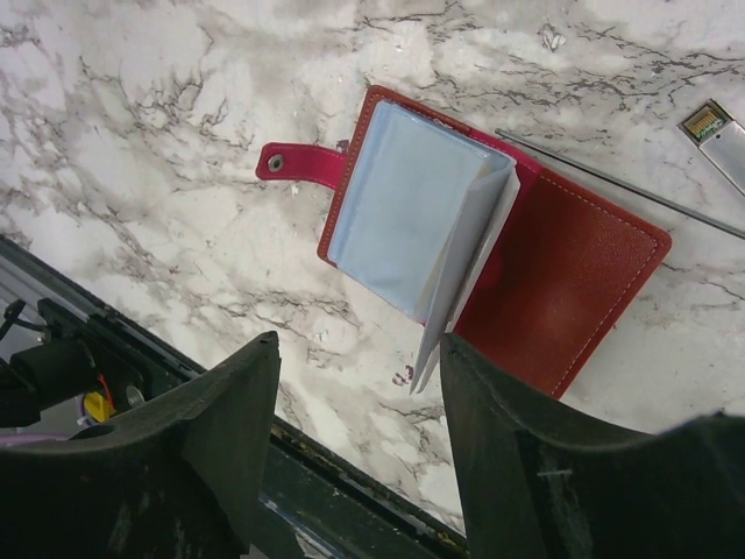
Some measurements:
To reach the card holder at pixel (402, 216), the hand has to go right.
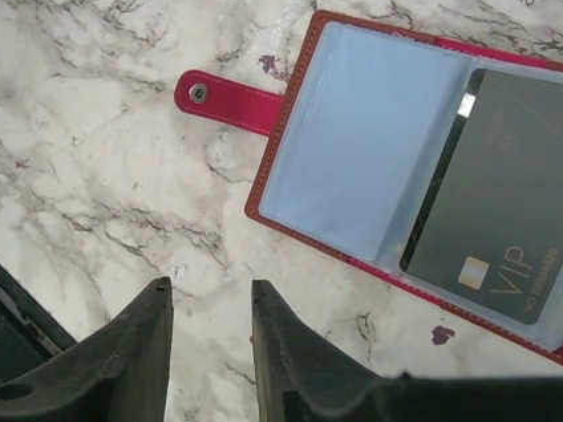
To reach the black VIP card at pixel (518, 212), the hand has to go right.
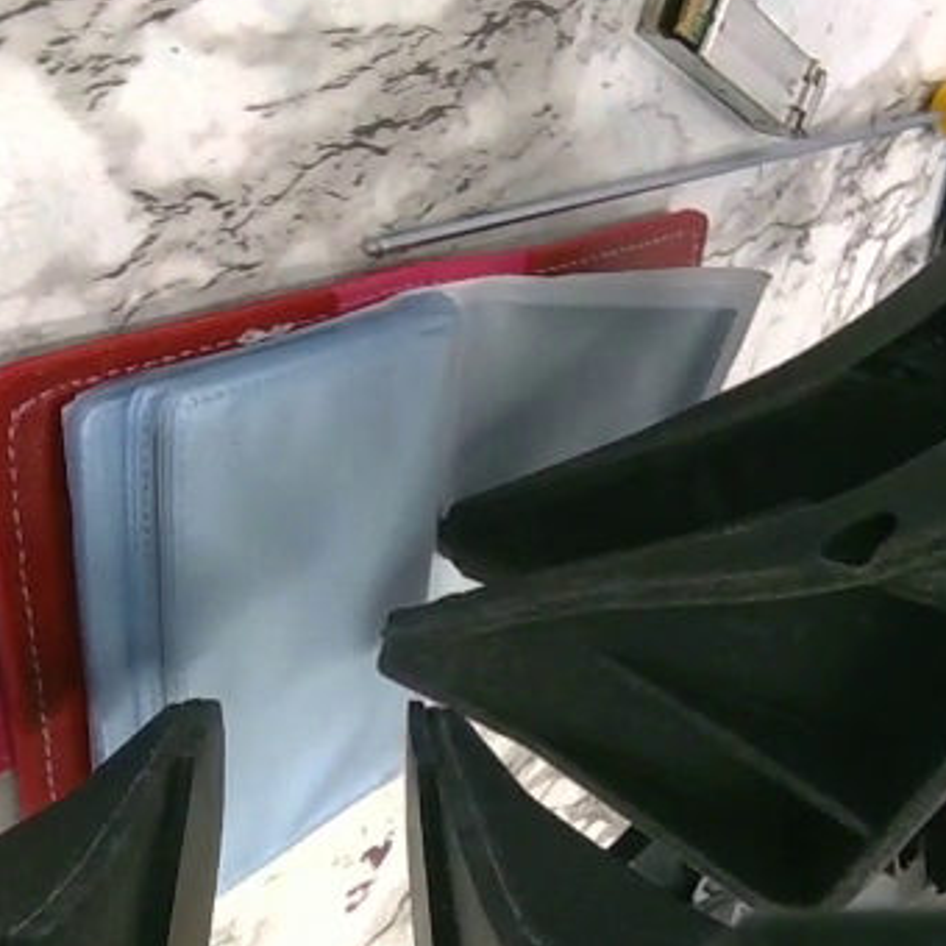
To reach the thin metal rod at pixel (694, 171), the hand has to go right.
